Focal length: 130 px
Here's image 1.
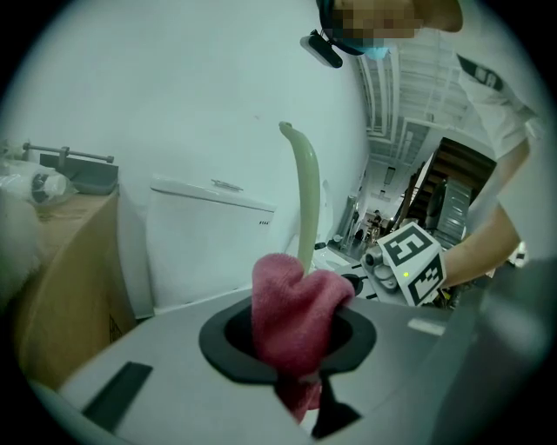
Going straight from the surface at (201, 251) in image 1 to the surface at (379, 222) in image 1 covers 6375 millimeters.
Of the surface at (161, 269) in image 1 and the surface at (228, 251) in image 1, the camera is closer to the surface at (161, 269) in image 1.
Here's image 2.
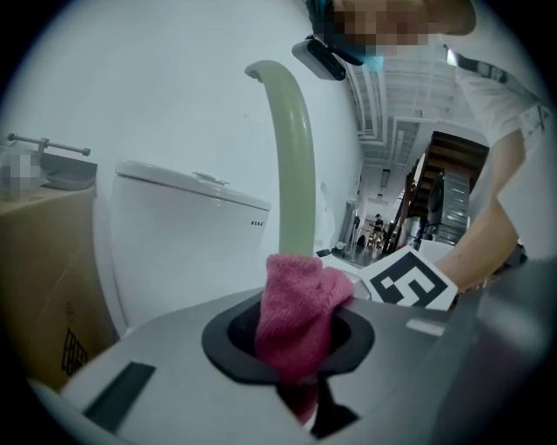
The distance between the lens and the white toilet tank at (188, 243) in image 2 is 228 millimeters.
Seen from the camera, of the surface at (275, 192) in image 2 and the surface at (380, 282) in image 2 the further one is the surface at (275, 192) in image 2.
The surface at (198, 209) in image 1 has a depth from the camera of 258 millimeters.
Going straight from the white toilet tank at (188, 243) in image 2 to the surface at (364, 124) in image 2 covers 2742 millimeters.
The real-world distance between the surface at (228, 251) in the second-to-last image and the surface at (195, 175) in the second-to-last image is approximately 294 millimeters.
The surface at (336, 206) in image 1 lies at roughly 1778 millimeters from the camera.
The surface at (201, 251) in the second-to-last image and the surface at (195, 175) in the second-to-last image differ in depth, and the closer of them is the surface at (201, 251) in the second-to-last image.
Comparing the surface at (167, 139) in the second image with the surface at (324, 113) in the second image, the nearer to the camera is the surface at (167, 139) in the second image.
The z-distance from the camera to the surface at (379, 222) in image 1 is 4863 millimeters.
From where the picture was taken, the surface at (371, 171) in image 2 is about 3319 millimeters away.
